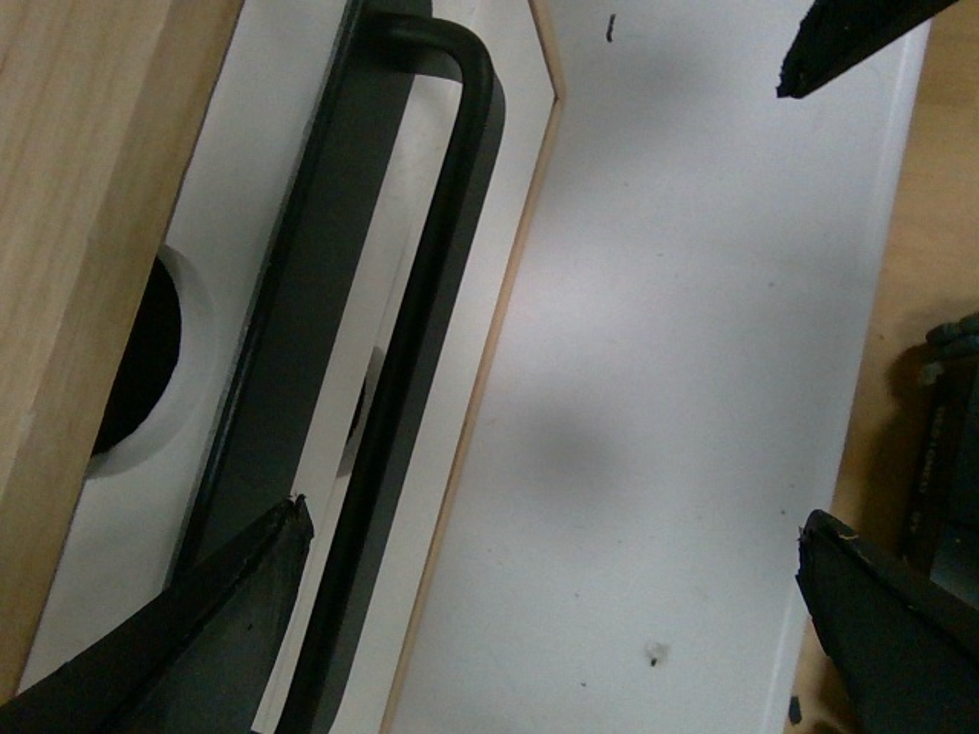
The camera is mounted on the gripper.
Question: Up or down, in the image from the gripper's camera, to point the fingers at the wood strip at column 107, row 80?
Answer: Up.

Question: Up or down, in the image from the gripper's camera, to point the fingers at the long black bar handle?
Answer: Up.

Question: gripper pushed 0.049 m where it points... still short of the wood strip at column 107, row 80?
Answer: No.

Question: Depth of the long black bar handle from the viewer (m)?
Answer: 0.132 m.

Question: how far sideways is the long black bar handle from the tool tip
Report lengths in m.
Answer: Left 0.022 m.

Question: What lateral offset separates the wood strip at column 107, row 80 from the gripper's fingertips (m)?
Answer: Left 0.065 m.

